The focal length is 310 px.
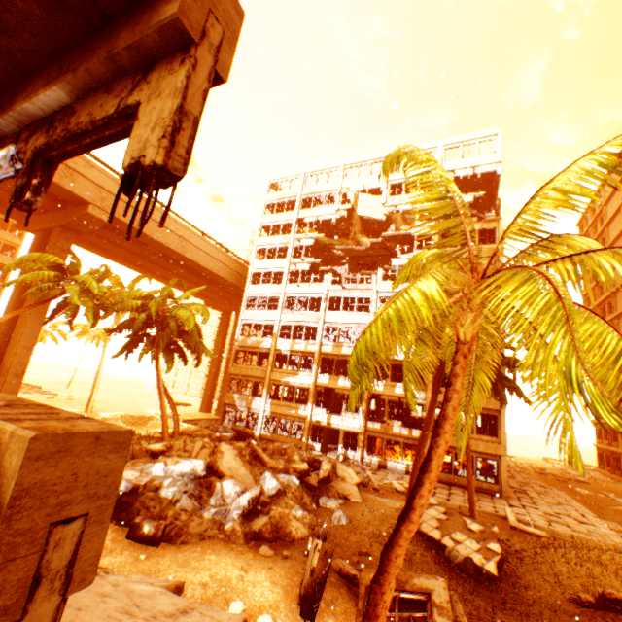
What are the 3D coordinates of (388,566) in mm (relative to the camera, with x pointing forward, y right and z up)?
(5117, 1271, -4198)

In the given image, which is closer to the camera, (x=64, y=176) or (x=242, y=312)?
(x=64, y=176)

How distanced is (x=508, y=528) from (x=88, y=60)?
21425 millimetres

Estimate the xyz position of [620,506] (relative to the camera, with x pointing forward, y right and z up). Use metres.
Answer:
(21.94, 21.83, -13.81)

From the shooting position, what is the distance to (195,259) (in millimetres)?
32688

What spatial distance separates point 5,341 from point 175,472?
79.0ft

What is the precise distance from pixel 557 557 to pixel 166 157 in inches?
641

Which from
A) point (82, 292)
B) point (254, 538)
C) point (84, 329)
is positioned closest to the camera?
point (254, 538)

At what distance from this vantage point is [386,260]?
119ft

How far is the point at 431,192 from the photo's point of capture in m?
5.47

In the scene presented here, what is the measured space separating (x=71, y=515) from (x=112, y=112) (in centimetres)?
246

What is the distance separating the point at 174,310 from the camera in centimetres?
2362

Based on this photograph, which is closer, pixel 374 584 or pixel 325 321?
pixel 374 584

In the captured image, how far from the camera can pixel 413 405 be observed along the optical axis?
641cm

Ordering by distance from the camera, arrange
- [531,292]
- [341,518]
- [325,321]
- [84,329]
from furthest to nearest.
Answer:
[84,329]
[325,321]
[341,518]
[531,292]

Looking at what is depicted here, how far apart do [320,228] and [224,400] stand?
22384mm

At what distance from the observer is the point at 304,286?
32344 mm

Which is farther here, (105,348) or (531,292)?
(105,348)

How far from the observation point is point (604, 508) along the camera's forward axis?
854 inches

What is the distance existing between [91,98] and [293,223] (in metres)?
33.9

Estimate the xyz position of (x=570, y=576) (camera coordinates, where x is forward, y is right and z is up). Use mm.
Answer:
(9703, 8111, -8293)

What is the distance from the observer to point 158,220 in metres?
28.3

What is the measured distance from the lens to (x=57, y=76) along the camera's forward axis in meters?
2.43
